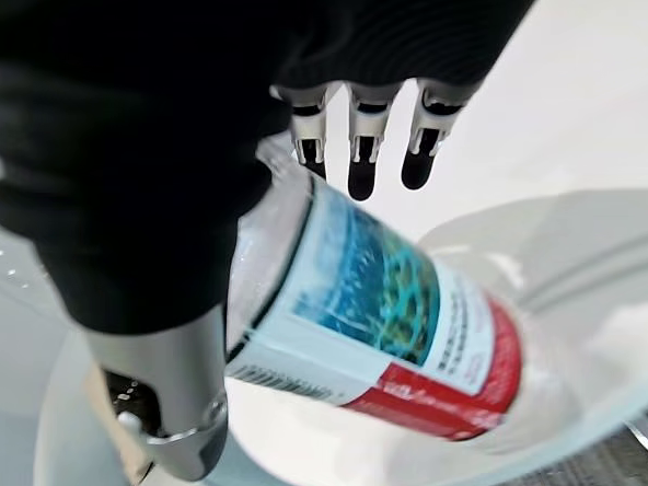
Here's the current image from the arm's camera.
Estimate the distance between the camera and the point at (369,405).
Answer: 0.088 m
Less than 0.03 m from the camera: is that where the point at (140,390) is? True or false?
Answer: False
Estimate how far from the lens the point at (174,449) is.
Answer: 0.063 m
Find the depth of the point at (335,451).
Answer: 0.170 m
